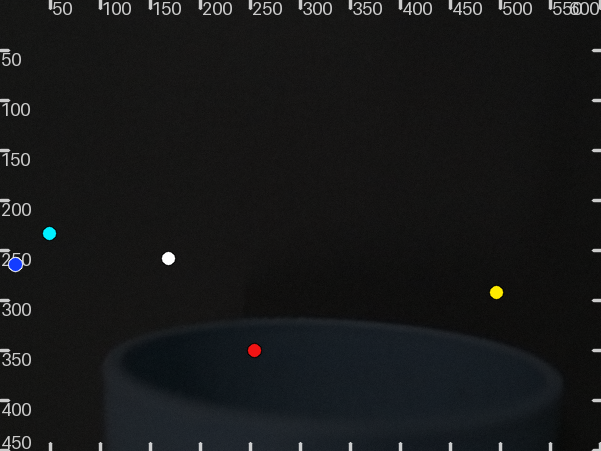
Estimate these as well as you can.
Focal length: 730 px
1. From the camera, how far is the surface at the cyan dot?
180 mm
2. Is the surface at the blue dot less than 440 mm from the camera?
yes
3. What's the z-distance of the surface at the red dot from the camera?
156 mm
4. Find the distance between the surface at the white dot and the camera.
175 mm
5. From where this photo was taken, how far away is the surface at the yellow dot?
162 mm
